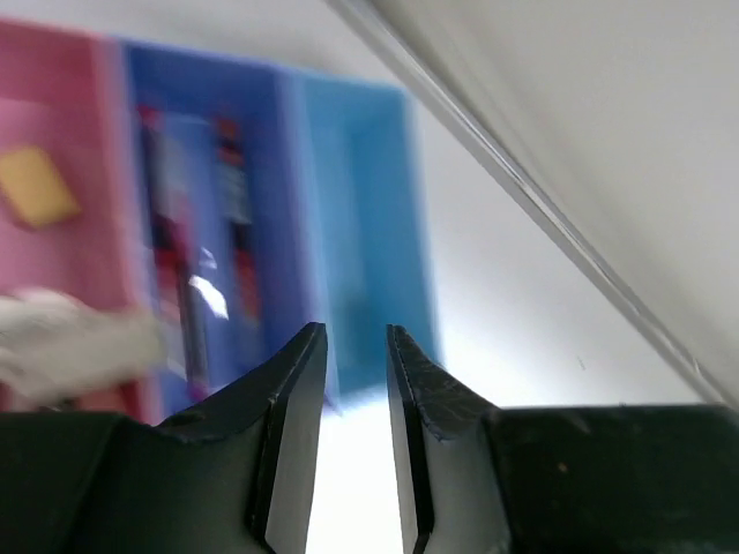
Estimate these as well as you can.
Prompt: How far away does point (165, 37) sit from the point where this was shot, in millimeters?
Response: 252 mm.

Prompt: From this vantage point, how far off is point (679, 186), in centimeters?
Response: 38.2 cm.

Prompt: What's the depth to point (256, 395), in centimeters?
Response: 8.7 cm.

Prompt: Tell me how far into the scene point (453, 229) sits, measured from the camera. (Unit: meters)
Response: 0.369 m.

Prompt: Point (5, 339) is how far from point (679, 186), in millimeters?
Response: 465 mm.

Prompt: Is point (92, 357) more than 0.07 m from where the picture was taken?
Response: Yes.

